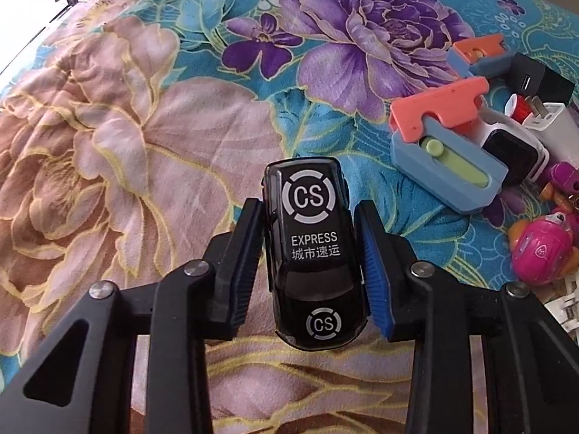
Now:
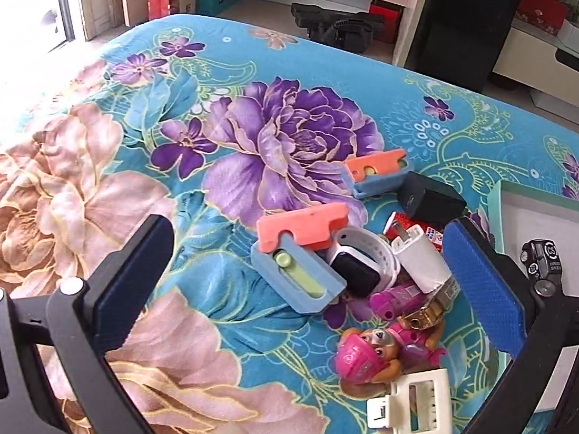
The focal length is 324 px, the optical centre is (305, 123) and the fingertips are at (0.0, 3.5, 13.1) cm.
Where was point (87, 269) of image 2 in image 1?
[161, 214]
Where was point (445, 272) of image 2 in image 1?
out of view
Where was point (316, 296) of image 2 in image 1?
[482, 186]
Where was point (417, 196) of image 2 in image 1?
[535, 76]
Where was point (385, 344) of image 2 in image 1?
[565, 229]
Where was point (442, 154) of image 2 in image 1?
[527, 44]
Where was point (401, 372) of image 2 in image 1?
out of view
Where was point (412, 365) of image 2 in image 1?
out of view
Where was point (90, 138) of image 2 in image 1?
[136, 51]
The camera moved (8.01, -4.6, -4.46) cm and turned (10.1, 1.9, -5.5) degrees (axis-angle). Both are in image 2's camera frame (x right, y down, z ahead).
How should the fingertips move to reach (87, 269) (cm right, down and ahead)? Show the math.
Same point in image 1: (161, 214)
Lens distortion: too large to triangulate
Depth by eye ≈ 19.0 cm
Right of the camera ≈ -16.9 cm
Down from the camera ≈ 11.3 cm
Offset = (right, down, depth) - fingertips = (-16.9, 11.3, 19.0) - (0.0, 3.5, 13.1) = (-16.9, 7.8, 5.9) cm
Is that point where the fingertips would close? no
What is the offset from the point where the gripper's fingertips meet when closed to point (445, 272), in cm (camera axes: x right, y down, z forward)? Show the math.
Same point in image 1: out of view, so can't triangulate
Depth by eye ≈ 20.2 cm
Right of the camera ≈ 10.1 cm
Down from the camera ≈ 10.8 cm
Offset = (right, down, depth) - fingertips = (10.1, 10.8, 20.2) - (0.0, 3.5, 13.1) = (10.1, 7.3, 7.1) cm
Is that point where the fingertips would close? no
